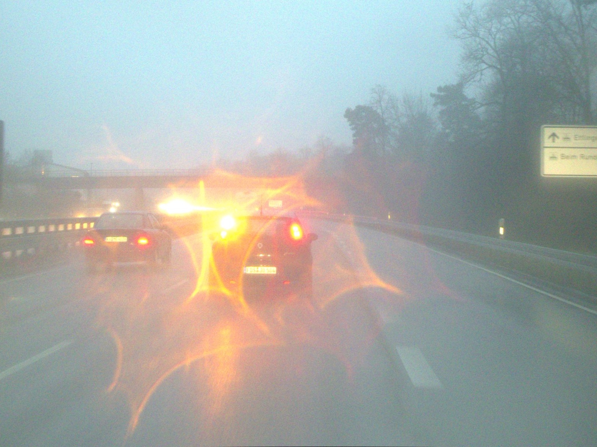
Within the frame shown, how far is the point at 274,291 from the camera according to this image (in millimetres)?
19036

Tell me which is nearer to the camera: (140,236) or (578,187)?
(140,236)

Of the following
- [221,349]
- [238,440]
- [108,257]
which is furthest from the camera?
[108,257]

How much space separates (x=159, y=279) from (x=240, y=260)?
374 inches

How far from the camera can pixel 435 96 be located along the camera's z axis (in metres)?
43.3

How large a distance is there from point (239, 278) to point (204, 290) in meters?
0.55

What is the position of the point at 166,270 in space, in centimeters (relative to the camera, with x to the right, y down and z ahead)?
(-290, 103, 2821)

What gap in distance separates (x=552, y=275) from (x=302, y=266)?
25.4 metres

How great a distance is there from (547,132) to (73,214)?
20.1 meters

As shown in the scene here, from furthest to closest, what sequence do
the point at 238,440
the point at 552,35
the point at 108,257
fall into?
1. the point at 552,35
2. the point at 108,257
3. the point at 238,440

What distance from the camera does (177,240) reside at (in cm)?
2825

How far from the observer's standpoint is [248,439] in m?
8.31

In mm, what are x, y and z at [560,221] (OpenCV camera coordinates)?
(8833, -80, 42949)

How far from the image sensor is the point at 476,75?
4311 cm

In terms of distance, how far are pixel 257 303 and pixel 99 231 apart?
32.3ft

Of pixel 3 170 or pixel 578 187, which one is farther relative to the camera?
pixel 578 187

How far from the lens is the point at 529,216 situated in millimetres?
43130

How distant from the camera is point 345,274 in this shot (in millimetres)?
19064

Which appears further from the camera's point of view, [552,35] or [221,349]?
[552,35]

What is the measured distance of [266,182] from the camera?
19.1m

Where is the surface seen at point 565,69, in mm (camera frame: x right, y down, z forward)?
(8941, -5142, 42731)

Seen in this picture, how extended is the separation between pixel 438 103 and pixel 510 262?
5871 millimetres

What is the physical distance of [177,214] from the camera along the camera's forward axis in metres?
28.3
